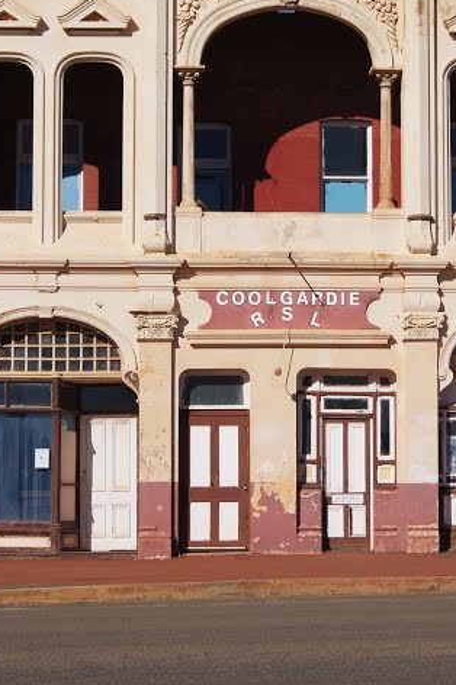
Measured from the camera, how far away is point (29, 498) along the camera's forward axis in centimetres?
2671

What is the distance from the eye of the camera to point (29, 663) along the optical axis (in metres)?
13.3

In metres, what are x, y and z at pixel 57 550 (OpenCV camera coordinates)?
(-2.60, 3.17, 26.55)

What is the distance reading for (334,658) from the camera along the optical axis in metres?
13.3

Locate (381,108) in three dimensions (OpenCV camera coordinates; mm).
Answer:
(2416, -3700, 27036)

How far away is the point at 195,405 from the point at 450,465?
13.4 ft

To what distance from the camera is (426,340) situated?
26284 millimetres

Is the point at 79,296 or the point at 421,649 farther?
the point at 79,296

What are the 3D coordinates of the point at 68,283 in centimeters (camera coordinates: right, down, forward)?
(-242, -90, 2638)

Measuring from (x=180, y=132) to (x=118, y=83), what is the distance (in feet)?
5.17

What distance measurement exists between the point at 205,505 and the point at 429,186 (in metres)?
6.04

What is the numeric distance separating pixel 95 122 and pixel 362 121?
4379 mm

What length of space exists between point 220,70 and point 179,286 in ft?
13.2

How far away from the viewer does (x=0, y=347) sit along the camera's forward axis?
1054 inches

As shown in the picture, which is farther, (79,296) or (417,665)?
(79,296)

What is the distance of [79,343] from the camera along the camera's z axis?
2674 centimetres

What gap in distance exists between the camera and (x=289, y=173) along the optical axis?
28058mm

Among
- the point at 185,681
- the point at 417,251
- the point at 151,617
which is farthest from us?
the point at 417,251

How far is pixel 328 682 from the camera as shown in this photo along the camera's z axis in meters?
12.0

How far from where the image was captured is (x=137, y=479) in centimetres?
2675

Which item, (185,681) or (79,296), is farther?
(79,296)

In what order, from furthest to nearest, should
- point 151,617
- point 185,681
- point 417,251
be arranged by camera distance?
1. point 417,251
2. point 151,617
3. point 185,681

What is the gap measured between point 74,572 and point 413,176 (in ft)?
26.0
